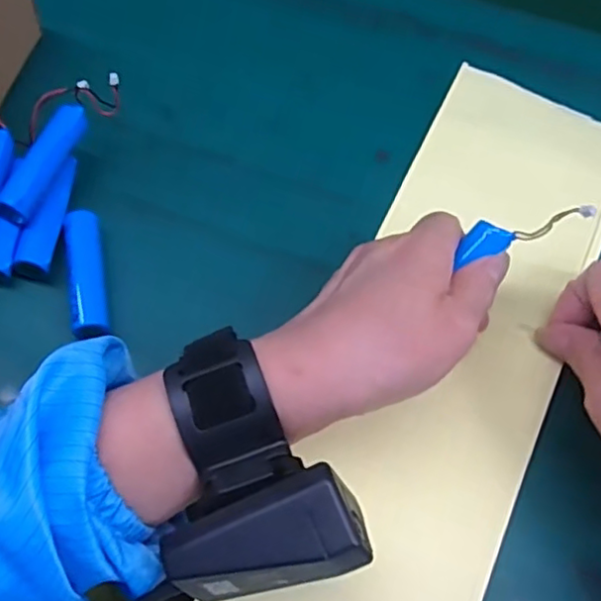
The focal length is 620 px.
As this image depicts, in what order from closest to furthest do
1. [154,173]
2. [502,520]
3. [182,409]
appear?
1. [182,409]
2. [502,520]
3. [154,173]

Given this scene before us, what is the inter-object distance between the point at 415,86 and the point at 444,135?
40 mm

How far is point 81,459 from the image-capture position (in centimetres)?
20.7

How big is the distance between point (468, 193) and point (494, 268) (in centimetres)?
9.0

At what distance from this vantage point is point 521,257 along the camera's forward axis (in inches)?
14.08

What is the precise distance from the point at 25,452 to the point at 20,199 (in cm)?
14.6

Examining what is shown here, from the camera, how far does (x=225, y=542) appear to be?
0.214 metres

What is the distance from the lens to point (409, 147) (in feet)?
1.257

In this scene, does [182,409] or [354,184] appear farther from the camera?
[354,184]

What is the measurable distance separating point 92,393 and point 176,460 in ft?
0.132

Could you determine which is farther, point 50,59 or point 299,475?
point 50,59

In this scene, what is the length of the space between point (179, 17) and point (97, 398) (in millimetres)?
288

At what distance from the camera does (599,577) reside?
29.7 cm

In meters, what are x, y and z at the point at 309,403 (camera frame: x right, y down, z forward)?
(0.001, 0.038, 0.231)

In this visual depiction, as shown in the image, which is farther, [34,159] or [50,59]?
[50,59]

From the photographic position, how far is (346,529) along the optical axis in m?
0.206

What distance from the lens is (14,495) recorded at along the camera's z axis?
0.628ft

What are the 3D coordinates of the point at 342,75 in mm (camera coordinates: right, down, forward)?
(22, -142, 406)

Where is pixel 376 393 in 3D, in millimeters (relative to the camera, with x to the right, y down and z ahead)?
(26, 35, 238)

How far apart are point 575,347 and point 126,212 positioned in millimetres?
232

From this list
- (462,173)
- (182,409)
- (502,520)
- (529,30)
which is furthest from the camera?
(529,30)

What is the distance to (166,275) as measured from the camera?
1.066ft

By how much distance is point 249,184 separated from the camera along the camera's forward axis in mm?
358
